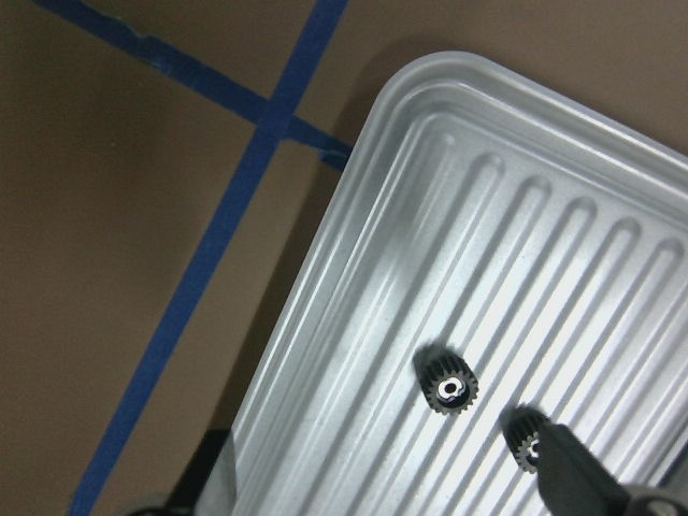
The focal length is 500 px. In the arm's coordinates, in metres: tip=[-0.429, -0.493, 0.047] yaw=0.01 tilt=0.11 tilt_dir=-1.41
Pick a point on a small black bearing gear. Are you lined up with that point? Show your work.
Small black bearing gear: pixel (447, 381)
Where the gripper would land: (373, 375)
Offset right in the picture: about 0.029 m
Offset up in the picture: about 0.000 m
Picture right, in the arm's axes = (cos(yaw), sin(yaw)) = (cos(0.01), sin(0.01)) = (1.000, 0.010)
Picture up, in the arm's axes = (-sin(yaw), cos(yaw)) = (-0.010, 1.000)
Move = offset right * picture right + offset up * picture up = 0.029 * (1.000, 0.010) + 0.000 * (-0.010, 1.000) = (0.029, 0.000) m
Goal = tip + move = (-0.429, -0.493) + (0.029, 0.000) = (-0.400, -0.493) m
Length of the move = sqrt(0.029^2 + 0.000^2) = 0.029 m
Lined up (within 0.02 m)? 0.029 >= 0.02, so no
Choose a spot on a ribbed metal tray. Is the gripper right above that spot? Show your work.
Ribbed metal tray: pixel (505, 226)
Where the gripper would land: (373, 375)
Offset right in the picture: about 0.052 m
Offset up in the picture: about 0.062 m
Picture right, in the arm's axes = (cos(yaw), sin(yaw)) = (cos(0.01), sin(0.01)) = (1.000, 0.010)
Picture up, in the arm's axes = (-sin(yaw), cos(yaw)) = (-0.010, 1.000)
Move = offset right * picture right + offset up * picture up = 0.052 * (1.000, 0.010) + 0.062 * (-0.010, 1.000) = (0.051, 0.063) m
Goal = tip + move = (-0.429, -0.493) + (0.051, 0.063) = (-0.378, -0.430) m
Length of the move = sqrt(0.051^2 + 0.063^2) = 0.081 m
Lined up (within 0.02 m)? 0.081 >= 0.02, so no
